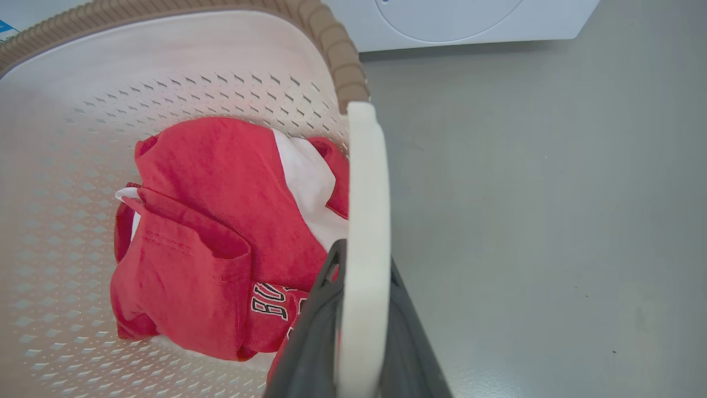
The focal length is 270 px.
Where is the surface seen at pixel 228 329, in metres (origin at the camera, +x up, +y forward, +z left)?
(-0.077, 0.158, 0.072)

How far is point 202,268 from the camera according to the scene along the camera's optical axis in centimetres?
15.8

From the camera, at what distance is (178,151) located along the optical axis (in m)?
0.18

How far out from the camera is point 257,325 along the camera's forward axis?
0.534 feet

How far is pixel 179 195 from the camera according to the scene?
178 mm

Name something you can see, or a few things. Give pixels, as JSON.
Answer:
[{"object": "white appliance", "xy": [469, 22]}]

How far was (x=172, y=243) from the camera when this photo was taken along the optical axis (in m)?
0.17

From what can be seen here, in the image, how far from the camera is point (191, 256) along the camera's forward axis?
0.528 feet

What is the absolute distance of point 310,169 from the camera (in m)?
0.16

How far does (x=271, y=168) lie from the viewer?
0.540ft

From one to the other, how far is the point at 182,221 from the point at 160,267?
3.1cm

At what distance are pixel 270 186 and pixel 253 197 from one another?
14 mm

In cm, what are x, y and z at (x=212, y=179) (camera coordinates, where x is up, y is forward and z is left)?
(1.2, 17.6, 9.1)

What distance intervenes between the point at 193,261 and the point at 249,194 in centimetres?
5.1

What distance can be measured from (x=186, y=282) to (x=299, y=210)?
81mm
